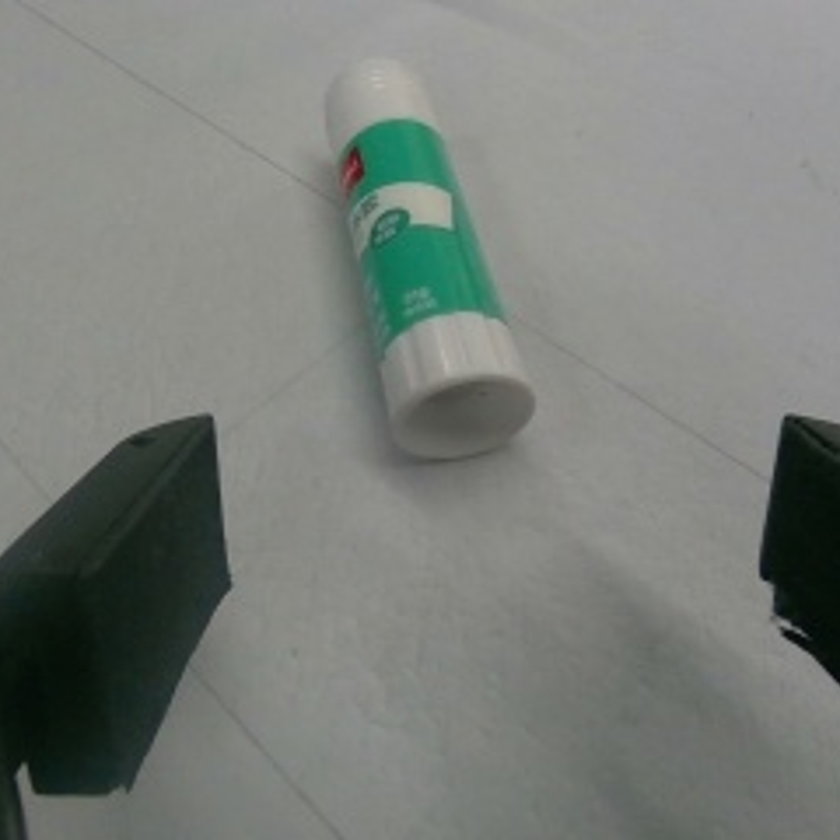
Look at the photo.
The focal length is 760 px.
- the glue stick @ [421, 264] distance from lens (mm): 140
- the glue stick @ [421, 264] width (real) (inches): 0.9
